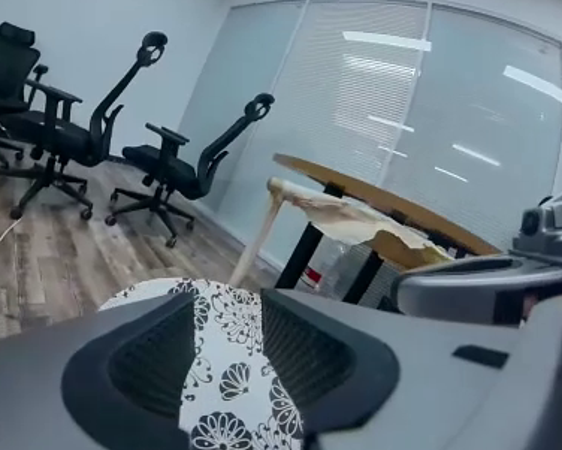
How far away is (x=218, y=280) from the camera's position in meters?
1.241

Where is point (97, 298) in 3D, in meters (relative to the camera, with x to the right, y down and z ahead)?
(-0.631, 0.302, 0.648)

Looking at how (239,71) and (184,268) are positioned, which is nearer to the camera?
(184,268)

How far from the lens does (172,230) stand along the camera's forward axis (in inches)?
49.70

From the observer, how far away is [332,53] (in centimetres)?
150.1

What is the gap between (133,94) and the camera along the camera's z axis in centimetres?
173.3

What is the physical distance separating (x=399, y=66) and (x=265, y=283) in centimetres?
173.6

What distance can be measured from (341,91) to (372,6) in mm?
838

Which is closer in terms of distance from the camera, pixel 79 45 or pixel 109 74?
pixel 79 45

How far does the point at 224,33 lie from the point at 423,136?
2.314 metres

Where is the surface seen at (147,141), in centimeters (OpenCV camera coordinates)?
(-148.8, -91.5, 210.9)

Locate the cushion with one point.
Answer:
[227,398]

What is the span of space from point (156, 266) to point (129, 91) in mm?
1933

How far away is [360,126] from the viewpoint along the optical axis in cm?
148.0

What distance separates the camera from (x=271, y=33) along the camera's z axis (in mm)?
1703

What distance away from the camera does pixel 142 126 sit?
1987 mm

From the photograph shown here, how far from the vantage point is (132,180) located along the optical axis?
6.067 ft
